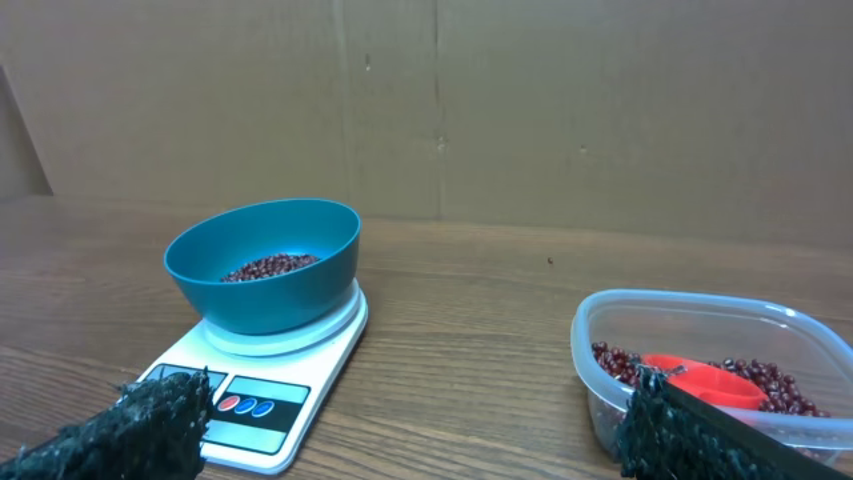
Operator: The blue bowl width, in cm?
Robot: ~13.8cm
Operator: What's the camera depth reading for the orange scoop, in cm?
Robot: ~25.4cm
